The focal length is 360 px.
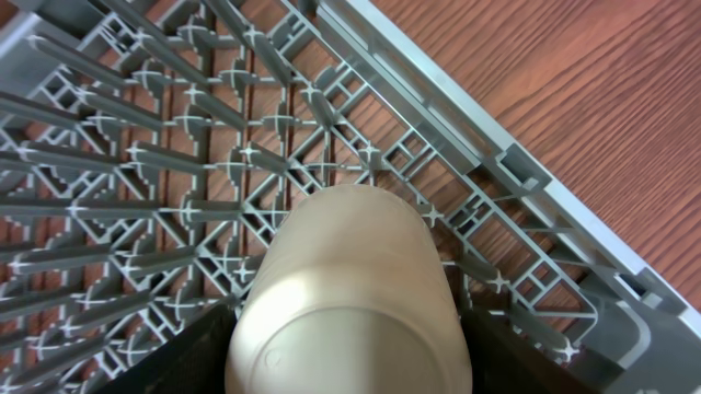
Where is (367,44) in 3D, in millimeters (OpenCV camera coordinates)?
(14, -102, 240)

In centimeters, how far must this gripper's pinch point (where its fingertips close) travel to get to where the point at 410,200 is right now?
20.8

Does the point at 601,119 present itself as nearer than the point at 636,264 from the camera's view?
No

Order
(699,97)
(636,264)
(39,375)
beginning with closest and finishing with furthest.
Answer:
(636,264)
(39,375)
(699,97)

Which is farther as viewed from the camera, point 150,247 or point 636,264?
point 150,247

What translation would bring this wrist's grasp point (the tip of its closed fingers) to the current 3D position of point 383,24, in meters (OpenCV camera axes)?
(0.022, -0.136, 0.115)

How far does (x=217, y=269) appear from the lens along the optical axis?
11.75 inches

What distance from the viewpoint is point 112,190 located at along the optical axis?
30.0cm

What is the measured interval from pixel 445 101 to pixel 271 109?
0.155m

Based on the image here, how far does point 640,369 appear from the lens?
213 millimetres

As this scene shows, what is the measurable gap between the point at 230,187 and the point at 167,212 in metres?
0.058

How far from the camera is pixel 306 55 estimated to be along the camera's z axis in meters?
0.304

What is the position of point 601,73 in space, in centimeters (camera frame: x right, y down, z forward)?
(21.4, -10.2, 29.5)

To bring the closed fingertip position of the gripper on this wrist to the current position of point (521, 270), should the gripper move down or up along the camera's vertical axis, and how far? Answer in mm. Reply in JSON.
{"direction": "down", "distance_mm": 26}

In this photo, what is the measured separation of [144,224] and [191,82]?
0.415ft

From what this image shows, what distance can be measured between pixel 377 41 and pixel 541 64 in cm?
16.4

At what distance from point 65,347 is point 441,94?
13.80 inches

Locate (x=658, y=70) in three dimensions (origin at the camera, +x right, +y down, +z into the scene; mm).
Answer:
(259, -104, 293)

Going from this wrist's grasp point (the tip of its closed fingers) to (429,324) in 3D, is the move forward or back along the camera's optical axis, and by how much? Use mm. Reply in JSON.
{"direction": "back", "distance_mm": 17}

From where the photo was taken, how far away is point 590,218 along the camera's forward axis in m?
0.195

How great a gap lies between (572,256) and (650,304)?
0.052m

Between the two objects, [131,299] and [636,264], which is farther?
[131,299]

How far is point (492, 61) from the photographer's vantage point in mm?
300

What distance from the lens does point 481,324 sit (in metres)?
0.085

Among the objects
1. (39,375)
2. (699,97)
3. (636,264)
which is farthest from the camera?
(699,97)

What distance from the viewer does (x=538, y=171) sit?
202mm

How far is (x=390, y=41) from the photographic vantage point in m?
0.208
